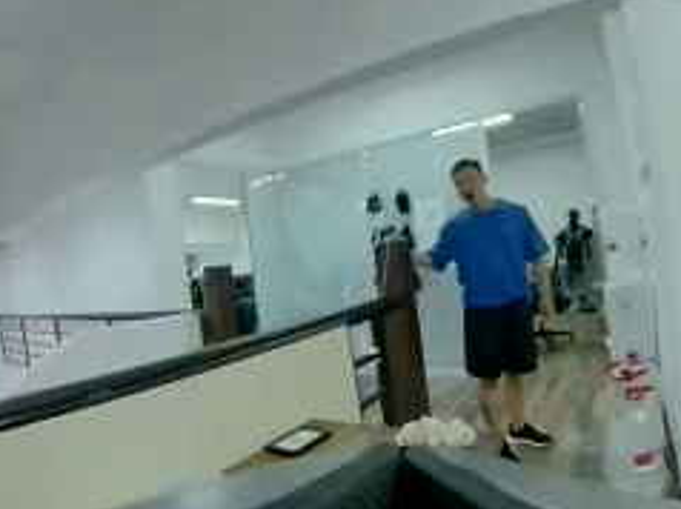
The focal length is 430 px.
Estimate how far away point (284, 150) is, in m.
4.522
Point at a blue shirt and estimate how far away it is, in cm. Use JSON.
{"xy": [490, 241], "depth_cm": 247.7}
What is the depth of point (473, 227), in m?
2.528
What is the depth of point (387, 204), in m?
4.190
